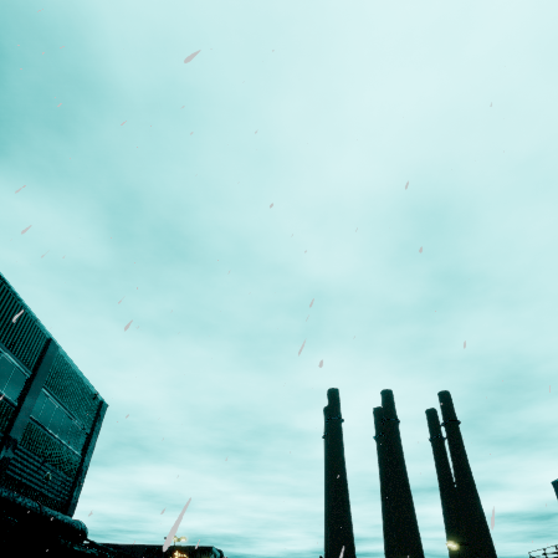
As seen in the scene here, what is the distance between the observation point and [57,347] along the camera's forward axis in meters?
22.7

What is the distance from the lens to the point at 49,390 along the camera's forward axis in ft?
72.4

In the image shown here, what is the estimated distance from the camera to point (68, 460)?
23796 mm

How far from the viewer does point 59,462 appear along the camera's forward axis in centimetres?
2275

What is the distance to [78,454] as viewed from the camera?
24.9 metres

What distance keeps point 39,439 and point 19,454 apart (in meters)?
1.62

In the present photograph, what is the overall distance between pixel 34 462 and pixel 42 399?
3.31 m

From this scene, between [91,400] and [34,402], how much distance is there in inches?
262

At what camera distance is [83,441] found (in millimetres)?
25873

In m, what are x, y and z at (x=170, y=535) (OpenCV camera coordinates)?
(-0.56, 1.33, 1.93)

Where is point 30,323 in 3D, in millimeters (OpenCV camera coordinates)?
(-12828, 2483, 20716)

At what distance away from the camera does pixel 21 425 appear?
19.4m

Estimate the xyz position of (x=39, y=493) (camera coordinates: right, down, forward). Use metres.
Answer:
(-13.04, 11.83, 20.81)

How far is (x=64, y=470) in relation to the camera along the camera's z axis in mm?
23224

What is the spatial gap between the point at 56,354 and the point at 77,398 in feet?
12.7

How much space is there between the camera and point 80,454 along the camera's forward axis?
25351 mm

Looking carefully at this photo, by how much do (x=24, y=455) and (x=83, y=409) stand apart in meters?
5.99

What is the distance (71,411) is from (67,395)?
1.19 metres

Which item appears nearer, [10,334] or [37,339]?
[10,334]
